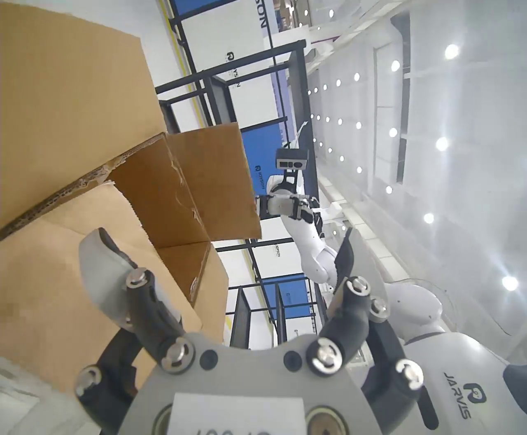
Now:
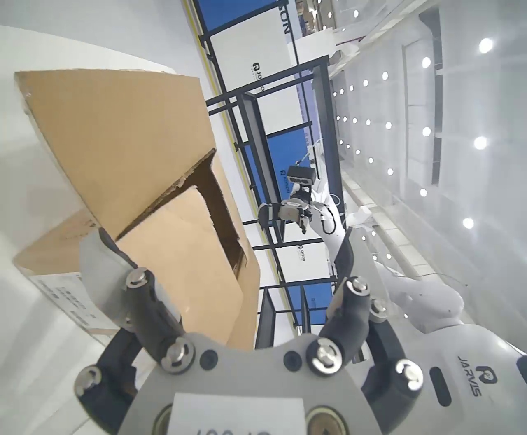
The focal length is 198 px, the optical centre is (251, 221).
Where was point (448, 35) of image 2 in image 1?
[418, 38]
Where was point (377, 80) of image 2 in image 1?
[349, 80]
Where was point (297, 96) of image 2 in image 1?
[272, 90]
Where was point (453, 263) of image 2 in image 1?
[415, 256]
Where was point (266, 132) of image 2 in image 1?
[240, 125]
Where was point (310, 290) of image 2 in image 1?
[285, 288]
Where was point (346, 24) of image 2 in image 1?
[322, 22]
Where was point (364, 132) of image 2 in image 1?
[336, 131]
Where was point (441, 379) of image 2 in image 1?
[426, 398]
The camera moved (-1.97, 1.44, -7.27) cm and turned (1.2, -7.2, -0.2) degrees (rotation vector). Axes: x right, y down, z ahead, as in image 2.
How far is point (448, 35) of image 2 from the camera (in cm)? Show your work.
In image 1: (418, 38)
Lens distortion: too large to triangulate
Depth by eye ≈ 267.6 cm
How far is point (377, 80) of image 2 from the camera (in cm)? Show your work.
In image 1: (349, 80)
Lens distortion: too large to triangulate
Depth by eye ≈ 415.3 cm
